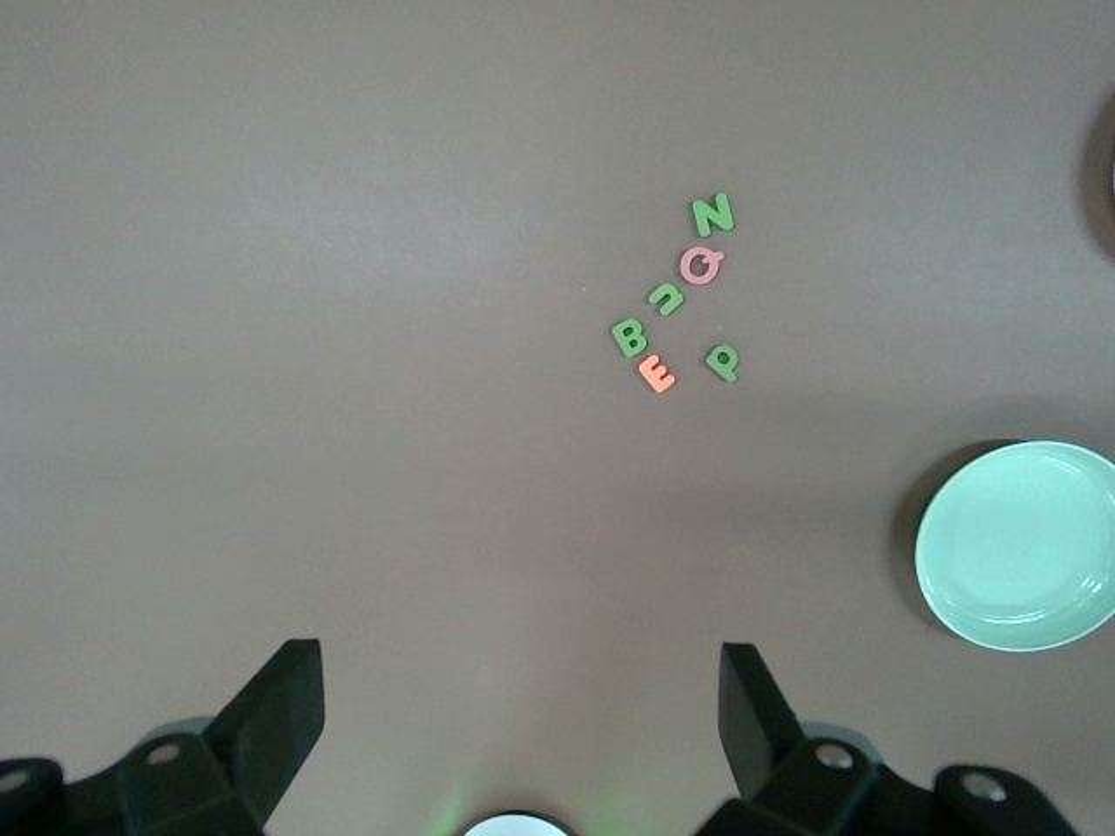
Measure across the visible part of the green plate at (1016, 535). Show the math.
Actual span ≈ 19.4 cm
Edge pixels: (1015, 444), (1015, 650)
Span in pixels = 650 - 444 = 206 px
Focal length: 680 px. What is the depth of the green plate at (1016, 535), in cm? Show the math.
Distance = focal length · actual span / span in pixels = 680 · 19.4 / 206 = 64.0 cm
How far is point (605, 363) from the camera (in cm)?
62.1
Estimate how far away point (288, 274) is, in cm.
62.6
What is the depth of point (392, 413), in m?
0.64
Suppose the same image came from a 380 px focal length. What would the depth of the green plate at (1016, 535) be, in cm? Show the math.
Distance = focal length · actual span / span in pixels = 380 · 19.4 / 206 = 35.8 cm
